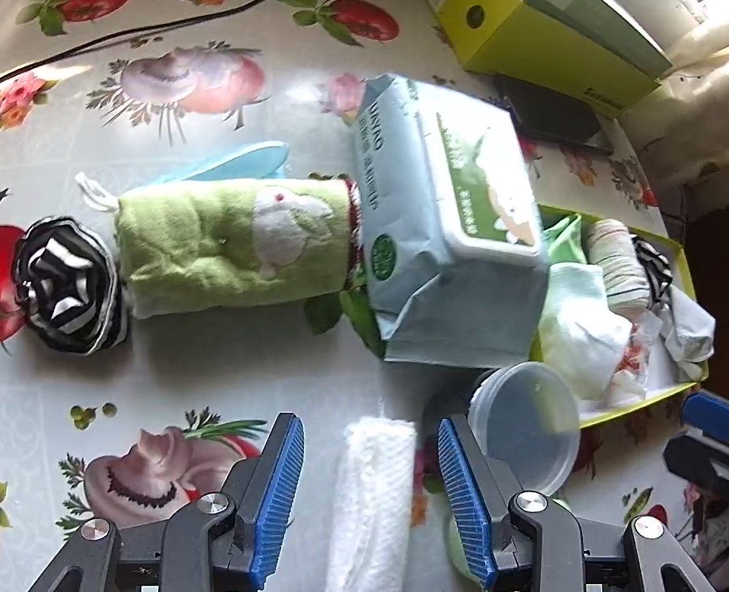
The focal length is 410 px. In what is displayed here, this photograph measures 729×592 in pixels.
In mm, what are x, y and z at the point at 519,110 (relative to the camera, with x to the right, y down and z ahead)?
(145, -178, 335)

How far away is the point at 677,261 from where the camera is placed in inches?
14.13

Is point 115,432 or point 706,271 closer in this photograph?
point 115,432

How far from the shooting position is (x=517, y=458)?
171 mm

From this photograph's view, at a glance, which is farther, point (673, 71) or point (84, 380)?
point (673, 71)

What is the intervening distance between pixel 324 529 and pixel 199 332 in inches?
4.72

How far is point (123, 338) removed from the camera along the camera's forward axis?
0.560 feet

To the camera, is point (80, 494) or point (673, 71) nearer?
point (80, 494)

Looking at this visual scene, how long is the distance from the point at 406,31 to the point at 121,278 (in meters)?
0.329

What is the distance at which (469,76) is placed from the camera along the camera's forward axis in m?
0.338

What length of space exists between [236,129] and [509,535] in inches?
9.75

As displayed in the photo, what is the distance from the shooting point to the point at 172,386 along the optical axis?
17.9 centimetres

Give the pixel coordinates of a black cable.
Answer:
(106, 37)

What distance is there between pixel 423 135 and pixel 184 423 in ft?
0.619

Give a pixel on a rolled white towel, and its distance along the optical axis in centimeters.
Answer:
[371, 517], 17.0 centimeters

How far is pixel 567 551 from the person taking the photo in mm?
59

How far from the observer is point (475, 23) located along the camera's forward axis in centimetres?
30.7

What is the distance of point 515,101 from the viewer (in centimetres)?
33.7

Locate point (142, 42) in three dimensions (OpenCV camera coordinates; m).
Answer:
(-0.162, -0.189, 0.223)
